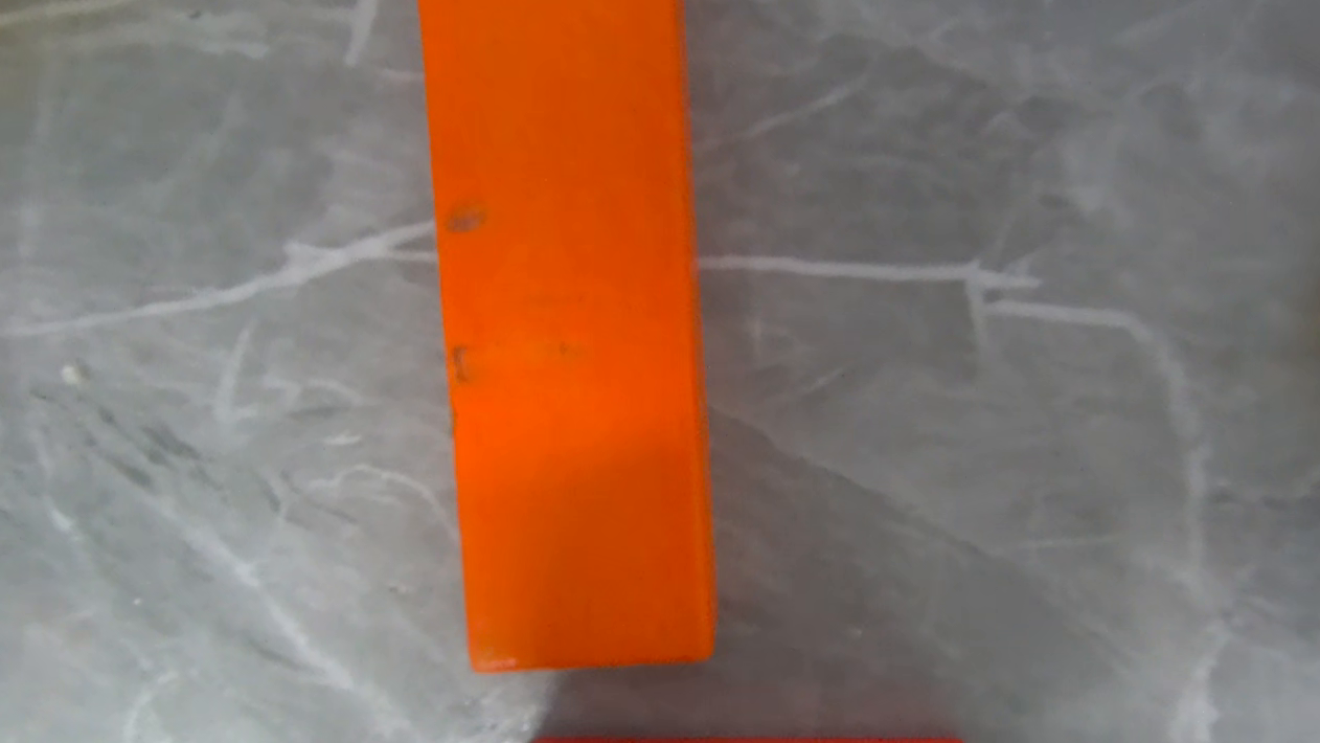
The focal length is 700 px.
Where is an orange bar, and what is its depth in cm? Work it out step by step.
Location: (570, 257)
Endpoints: (439, 259), (694, 244)
Span in pixels = √((694 − 439)² + (259 − 244)²) = 255 px
Real span ≈ 2.9 cm
Depth = focal length × real span ÷ span in pixels = 700 × 2.9 ÷ 255 = 8.0 cm
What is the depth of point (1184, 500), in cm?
9.4
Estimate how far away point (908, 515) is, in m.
0.10
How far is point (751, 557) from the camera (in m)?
0.10
